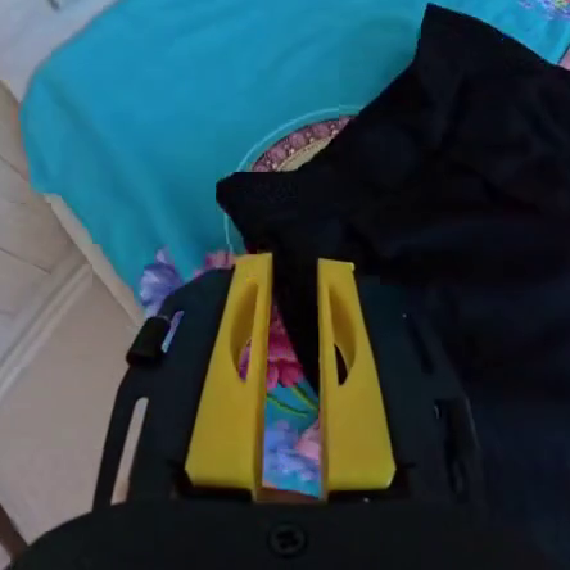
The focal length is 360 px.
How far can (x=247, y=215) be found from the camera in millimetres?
227

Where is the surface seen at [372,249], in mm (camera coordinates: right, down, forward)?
(55, -22, 219)

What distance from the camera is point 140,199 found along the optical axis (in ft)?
0.903

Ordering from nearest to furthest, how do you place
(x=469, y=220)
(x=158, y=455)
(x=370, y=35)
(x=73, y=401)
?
(x=158, y=455), (x=469, y=220), (x=370, y=35), (x=73, y=401)

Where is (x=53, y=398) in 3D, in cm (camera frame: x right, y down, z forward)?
(-60.8, 30.5, 81.9)

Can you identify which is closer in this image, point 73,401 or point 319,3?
point 319,3

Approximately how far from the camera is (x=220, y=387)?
0.078 m

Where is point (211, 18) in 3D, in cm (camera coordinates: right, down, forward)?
(-8.2, -27.8, 31.2)

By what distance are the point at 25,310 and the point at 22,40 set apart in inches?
28.10

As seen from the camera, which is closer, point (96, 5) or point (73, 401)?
point (96, 5)

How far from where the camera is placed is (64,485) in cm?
77.5

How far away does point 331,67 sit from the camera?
0.289 metres

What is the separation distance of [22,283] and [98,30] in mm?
658

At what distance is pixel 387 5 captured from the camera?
0.999 ft

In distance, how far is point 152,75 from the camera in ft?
0.988

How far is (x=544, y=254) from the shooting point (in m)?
0.208

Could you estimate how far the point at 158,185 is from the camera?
27.4cm

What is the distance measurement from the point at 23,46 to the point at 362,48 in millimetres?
380

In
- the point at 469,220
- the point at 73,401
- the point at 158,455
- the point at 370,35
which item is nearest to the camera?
the point at 158,455

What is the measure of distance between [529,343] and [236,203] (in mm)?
213

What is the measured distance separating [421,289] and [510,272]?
0.211ft

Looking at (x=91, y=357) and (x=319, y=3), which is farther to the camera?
(x=91, y=357)

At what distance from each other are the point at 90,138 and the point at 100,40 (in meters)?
0.132
